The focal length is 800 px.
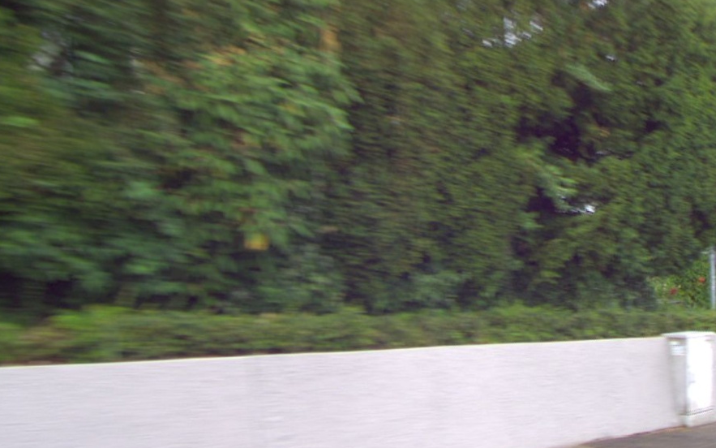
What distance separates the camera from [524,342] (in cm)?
726

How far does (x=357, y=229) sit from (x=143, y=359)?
218 centimetres

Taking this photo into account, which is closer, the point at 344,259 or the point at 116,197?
the point at 116,197

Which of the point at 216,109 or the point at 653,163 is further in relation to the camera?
the point at 653,163

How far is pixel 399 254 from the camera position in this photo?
7178 mm

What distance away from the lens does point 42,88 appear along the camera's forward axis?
16.5 ft

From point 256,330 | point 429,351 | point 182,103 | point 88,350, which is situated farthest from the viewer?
point 429,351

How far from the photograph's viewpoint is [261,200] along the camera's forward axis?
587 centimetres

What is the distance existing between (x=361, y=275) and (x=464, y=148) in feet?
4.68

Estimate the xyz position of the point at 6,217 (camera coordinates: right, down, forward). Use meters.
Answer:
(-2.20, -0.03, 5.15)

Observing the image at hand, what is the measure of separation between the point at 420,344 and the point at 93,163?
2.88m

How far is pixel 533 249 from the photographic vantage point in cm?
877

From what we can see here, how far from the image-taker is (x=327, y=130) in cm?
618

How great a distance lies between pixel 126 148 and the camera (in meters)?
5.37

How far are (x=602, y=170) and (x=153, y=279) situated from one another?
4.74 m

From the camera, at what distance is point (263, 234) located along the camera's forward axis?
617cm

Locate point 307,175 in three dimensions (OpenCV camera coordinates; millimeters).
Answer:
(-389, -355, 6398)

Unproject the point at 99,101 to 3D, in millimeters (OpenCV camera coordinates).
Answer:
(-1684, -759, 5418)

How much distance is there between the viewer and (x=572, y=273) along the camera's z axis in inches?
359

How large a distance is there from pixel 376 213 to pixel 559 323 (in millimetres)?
2638

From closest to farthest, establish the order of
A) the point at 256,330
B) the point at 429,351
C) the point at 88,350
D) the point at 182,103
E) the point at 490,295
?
the point at 88,350 → the point at 182,103 → the point at 256,330 → the point at 429,351 → the point at 490,295

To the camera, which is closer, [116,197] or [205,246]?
[116,197]

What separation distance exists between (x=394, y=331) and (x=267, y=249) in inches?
53.3
